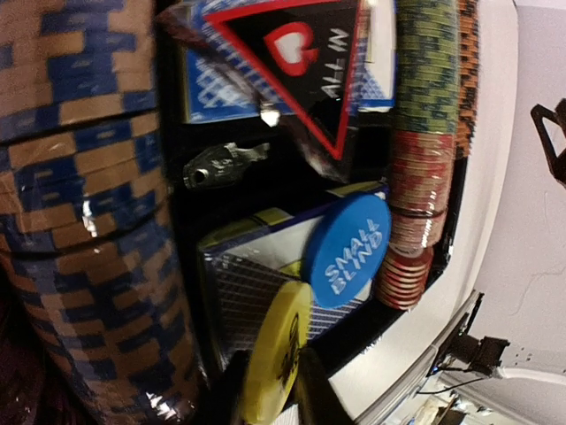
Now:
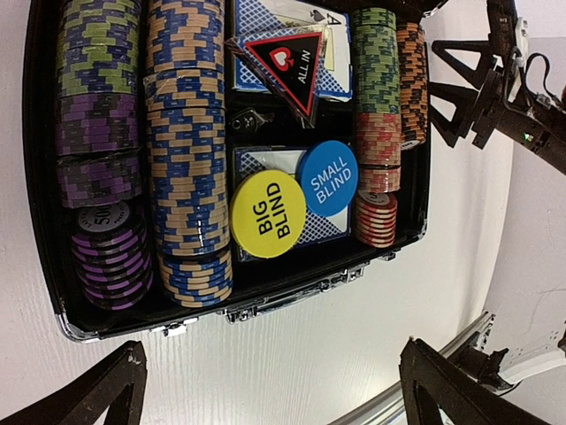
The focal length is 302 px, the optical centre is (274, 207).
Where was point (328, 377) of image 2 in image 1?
hidden
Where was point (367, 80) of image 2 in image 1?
[418, 78]
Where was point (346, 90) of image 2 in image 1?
[386, 95]
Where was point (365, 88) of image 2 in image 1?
[414, 91]
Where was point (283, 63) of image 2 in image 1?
[295, 58]
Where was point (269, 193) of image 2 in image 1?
hidden
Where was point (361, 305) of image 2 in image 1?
hidden
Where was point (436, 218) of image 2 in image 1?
hidden
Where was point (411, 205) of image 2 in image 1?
hidden
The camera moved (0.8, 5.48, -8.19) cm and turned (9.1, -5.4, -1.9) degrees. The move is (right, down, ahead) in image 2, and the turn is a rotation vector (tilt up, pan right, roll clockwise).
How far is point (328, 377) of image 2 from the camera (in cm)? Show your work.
Same point in image 1: hidden, so can't triangulate
Depth by eye ≈ 28.8 cm
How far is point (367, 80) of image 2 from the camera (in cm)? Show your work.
Same point in image 1: (418, 78)
Lens distortion: too large to triangulate
Depth by eye ≈ 19.4 cm
